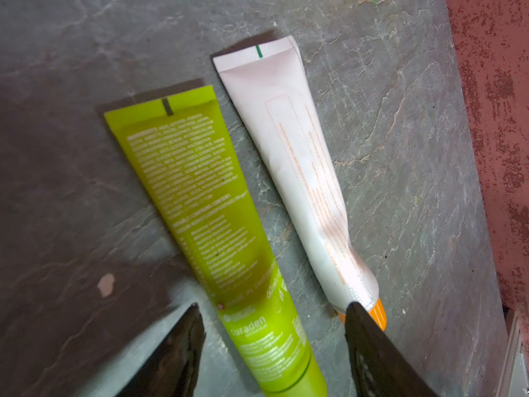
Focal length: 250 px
**Question:** For someone standing across from the camera and looking straight back at it, is the white tube seen at x=301, y=171 to the right or left of the lime-green toothpaste tube seen at x=200, y=201?
[1] left
[2] right
**Answer:** [1]

**Question:** Suppose someone at the camera is told the white tube seen at x=301, y=171 is leftward of the lime-green toothpaste tube seen at x=200, y=201. Were they told the truth?
[1] yes
[2] no
**Answer:** [2]

